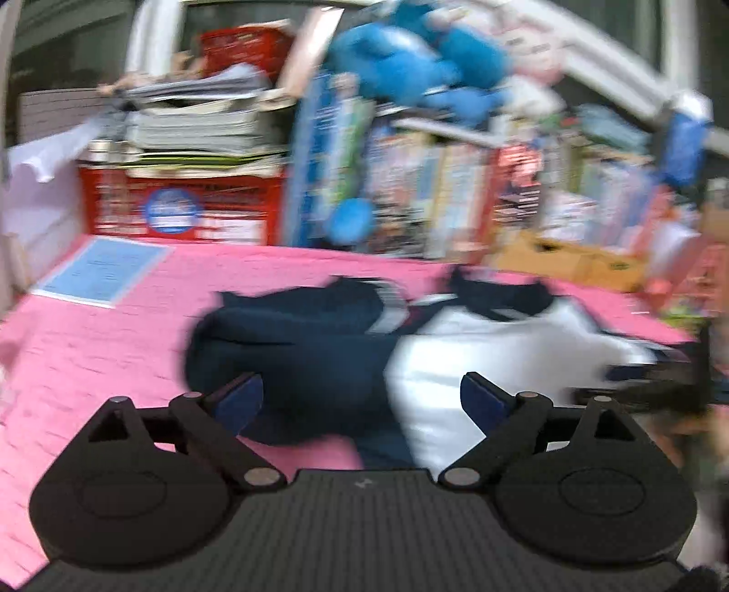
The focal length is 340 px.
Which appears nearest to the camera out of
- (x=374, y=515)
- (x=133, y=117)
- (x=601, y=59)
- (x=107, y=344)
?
(x=374, y=515)

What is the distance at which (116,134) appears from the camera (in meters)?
0.369

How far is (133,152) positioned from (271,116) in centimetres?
21.2

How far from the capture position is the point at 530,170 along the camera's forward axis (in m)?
0.558

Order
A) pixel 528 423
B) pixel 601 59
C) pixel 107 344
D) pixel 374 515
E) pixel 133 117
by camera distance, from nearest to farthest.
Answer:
pixel 374 515 < pixel 528 423 < pixel 107 344 < pixel 133 117 < pixel 601 59

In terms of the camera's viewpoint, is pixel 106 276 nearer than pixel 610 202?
Yes

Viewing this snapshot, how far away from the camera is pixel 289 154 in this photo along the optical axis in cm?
45.7

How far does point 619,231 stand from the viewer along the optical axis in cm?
61.0

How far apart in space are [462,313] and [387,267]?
162mm

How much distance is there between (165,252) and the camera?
1.504 ft

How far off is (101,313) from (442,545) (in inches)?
16.24

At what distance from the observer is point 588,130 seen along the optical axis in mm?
573

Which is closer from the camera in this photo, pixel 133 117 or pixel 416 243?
pixel 133 117

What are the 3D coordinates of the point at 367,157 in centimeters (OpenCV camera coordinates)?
(0.7, -21.6, 50.4)

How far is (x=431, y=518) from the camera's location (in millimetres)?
48

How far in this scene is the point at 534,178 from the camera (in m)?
0.564

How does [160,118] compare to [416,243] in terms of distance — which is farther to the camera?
[416,243]

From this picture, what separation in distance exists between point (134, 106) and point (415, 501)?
0.580 metres

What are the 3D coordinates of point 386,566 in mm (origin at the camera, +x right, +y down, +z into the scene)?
(3, 40, 38)

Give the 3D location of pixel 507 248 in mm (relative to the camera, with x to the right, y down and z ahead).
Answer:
(258, -86, 570)

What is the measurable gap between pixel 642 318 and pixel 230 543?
2.665 feet

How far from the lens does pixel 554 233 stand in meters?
0.566

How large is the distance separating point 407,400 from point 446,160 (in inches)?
16.66
